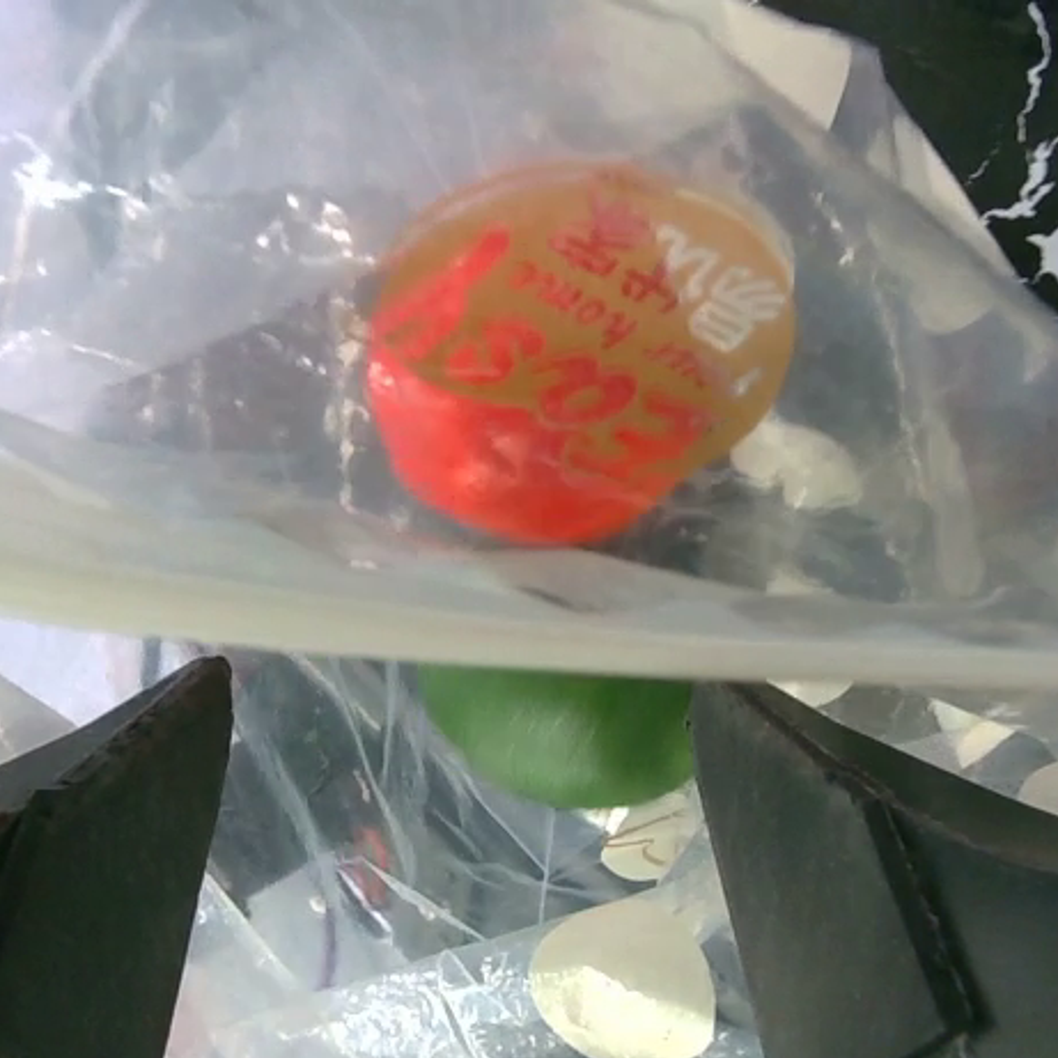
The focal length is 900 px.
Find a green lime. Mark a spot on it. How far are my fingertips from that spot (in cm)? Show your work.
Where the fingertips would meet: at (452, 678), depth ≈ 14.9 cm
Green lime: at (563, 740), depth ≈ 16.5 cm
Ahead = object depth - fingertip depth = 16.5 - 14.9 = 1.6 cm
Right of the fingertips ≈ 2.0 cm
Down from the fingertips ≈ 1.3 cm
Distance = √(ahead² + right² + down²) = √(1.6² + 2.0² + 1.3²) = 2.9 cm
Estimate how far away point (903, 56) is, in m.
0.155
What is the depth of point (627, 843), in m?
0.212
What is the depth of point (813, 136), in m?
0.169
